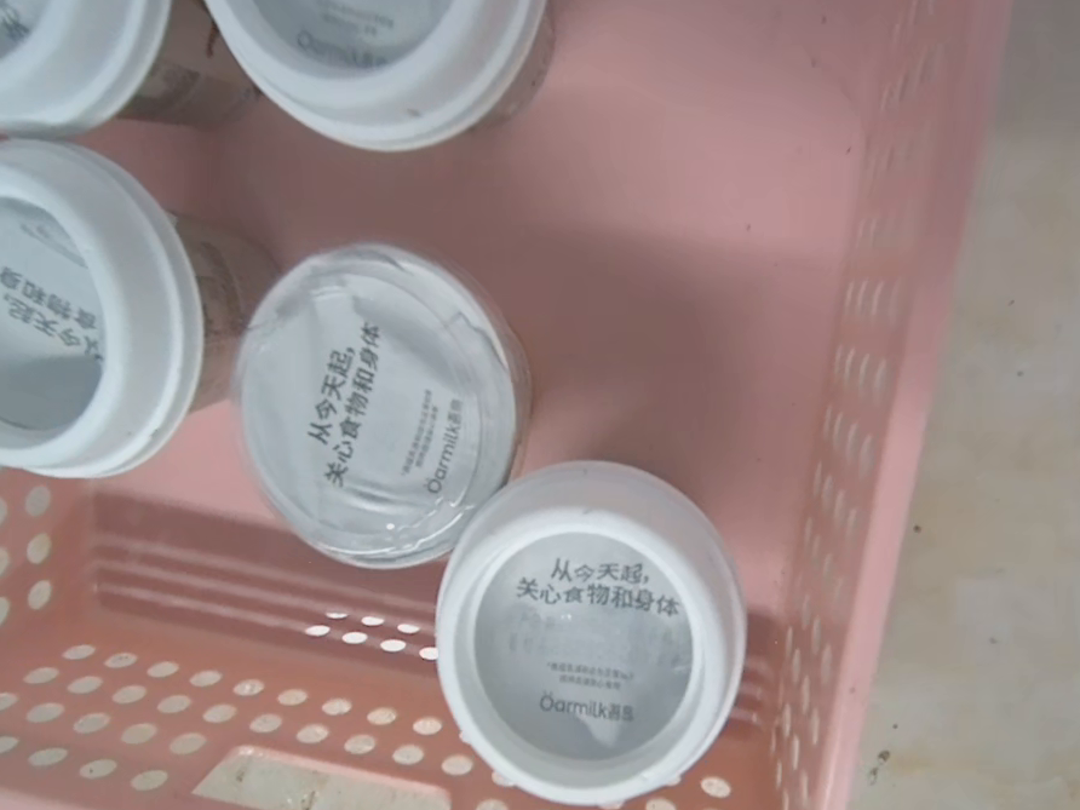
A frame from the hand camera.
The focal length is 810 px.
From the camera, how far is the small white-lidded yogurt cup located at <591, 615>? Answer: around 176 mm
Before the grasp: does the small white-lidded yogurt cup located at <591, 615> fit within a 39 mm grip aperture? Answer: no
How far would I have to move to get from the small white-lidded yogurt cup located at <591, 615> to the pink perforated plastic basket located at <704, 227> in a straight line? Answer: around 110 mm
